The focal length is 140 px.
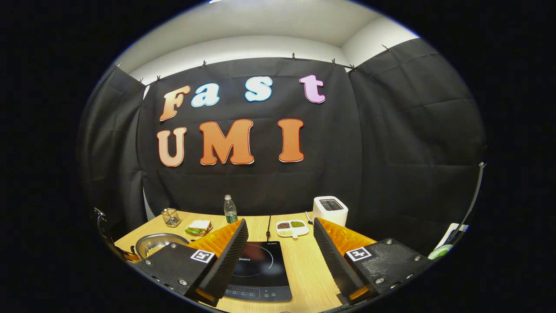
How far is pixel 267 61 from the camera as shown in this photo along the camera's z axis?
873mm

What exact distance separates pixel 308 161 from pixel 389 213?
0.714m

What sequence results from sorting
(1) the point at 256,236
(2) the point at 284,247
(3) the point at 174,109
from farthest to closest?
(3) the point at 174,109
(1) the point at 256,236
(2) the point at 284,247

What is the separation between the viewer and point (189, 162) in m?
0.810

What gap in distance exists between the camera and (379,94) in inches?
27.41

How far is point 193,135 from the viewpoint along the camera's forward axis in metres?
0.807

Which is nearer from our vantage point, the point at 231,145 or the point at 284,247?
the point at 284,247

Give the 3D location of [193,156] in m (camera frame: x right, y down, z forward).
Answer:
(-0.576, -0.026, 0.813)

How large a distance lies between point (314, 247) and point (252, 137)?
29.88 inches

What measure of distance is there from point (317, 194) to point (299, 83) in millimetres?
914

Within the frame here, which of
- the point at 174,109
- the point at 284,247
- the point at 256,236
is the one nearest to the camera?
the point at 284,247

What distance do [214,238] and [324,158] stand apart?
0.872 meters

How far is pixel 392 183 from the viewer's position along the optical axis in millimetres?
651

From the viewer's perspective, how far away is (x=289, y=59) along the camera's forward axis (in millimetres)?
884

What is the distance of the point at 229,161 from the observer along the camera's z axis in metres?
0.844

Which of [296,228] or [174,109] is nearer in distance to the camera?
[296,228]

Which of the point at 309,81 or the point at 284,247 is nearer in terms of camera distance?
the point at 284,247

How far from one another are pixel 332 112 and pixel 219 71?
96.4cm

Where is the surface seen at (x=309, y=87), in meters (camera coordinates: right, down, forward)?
(0.224, -0.606, 0.878)

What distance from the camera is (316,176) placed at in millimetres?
883

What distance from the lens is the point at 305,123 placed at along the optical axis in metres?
0.876

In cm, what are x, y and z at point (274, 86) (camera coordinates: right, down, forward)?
(-3.1, -58.8, 86.3)

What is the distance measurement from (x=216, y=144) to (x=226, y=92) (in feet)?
1.403
